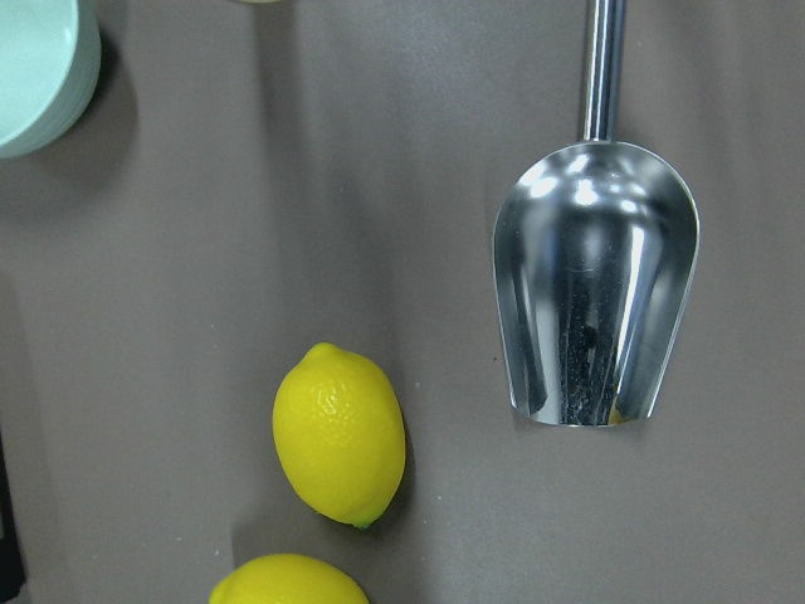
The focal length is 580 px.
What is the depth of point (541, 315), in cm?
29.9
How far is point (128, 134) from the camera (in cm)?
35.6
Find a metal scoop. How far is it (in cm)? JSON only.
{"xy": [596, 227], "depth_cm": 28.6}
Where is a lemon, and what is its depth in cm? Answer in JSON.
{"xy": [340, 433], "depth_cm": 27.2}
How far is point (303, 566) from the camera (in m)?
0.303
